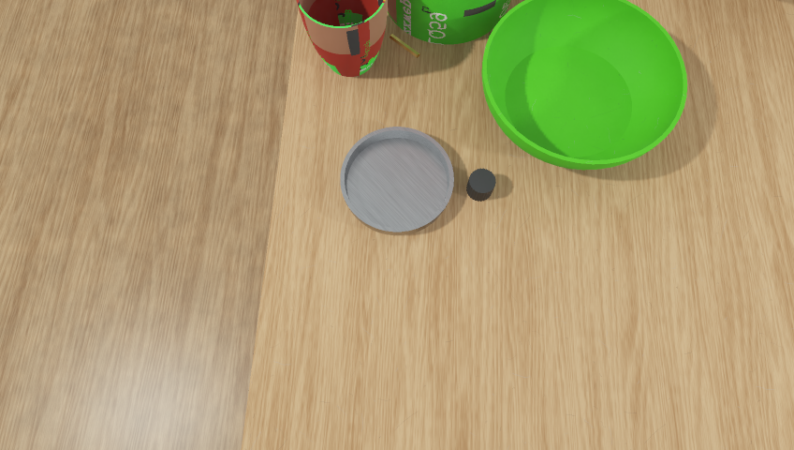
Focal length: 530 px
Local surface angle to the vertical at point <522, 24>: 26°
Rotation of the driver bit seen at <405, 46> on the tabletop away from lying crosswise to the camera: 41°
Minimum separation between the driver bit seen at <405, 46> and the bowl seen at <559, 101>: 6.8 cm
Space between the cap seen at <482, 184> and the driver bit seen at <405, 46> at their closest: 12.8 cm
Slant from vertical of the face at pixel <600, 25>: 32°
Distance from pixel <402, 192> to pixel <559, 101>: 16.2 cm
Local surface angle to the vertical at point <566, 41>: 49°
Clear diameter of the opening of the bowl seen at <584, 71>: 15.7 cm
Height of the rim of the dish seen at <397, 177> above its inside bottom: 1.2 cm
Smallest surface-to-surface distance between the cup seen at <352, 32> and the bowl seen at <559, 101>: 8.4 cm
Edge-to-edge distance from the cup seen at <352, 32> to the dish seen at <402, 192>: 5.9 cm
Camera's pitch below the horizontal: 72°
